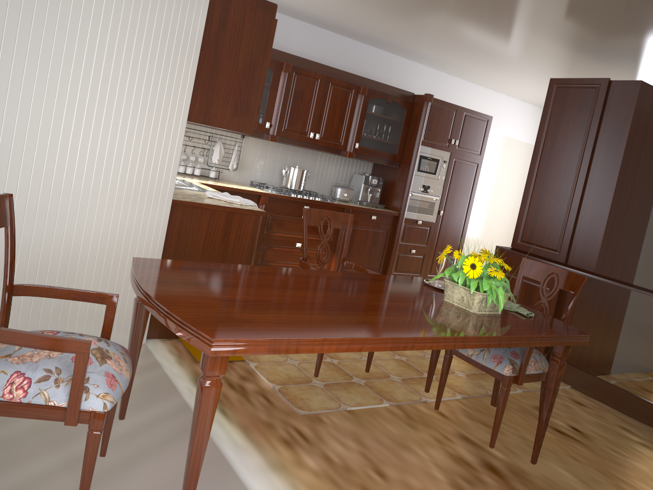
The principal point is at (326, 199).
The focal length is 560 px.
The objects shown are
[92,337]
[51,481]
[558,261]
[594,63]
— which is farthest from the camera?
[594,63]

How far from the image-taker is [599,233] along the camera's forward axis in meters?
4.05

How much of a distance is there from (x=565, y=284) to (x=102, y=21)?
234 cm

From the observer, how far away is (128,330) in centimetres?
301

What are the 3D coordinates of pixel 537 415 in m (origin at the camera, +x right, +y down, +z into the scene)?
(1.24, 1.26, 3.31)

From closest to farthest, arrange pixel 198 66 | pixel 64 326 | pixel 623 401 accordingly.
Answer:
pixel 64 326 → pixel 198 66 → pixel 623 401

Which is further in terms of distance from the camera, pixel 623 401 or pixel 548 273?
pixel 623 401

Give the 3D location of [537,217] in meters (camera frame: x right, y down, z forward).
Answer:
(1.67, 0.14, 4.46)

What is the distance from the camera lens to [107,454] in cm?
207

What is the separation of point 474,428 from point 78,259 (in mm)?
2155

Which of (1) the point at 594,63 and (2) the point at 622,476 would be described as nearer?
(2) the point at 622,476

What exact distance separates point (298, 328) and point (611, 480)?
2099 millimetres

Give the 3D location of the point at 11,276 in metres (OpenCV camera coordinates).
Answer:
(-0.88, 0.21, 1.57)

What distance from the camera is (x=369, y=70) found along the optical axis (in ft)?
19.5

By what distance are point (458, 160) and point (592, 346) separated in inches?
97.6

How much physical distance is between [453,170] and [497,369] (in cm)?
396

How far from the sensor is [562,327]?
7.22ft

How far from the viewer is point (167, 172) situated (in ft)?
9.89

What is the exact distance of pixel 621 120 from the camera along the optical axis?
4021 mm

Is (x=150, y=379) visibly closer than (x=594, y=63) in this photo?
Yes

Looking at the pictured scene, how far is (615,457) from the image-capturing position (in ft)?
9.68

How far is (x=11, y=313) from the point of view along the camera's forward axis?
234 centimetres

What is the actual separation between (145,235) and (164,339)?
2.29 feet
